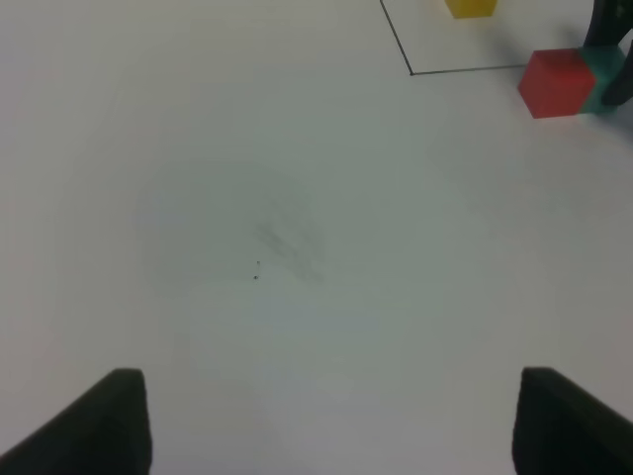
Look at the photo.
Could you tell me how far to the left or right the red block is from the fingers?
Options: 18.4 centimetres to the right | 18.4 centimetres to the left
18.4 centimetres to the right
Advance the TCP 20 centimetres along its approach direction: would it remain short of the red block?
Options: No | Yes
Yes
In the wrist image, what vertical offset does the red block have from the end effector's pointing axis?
0.2 centimetres up
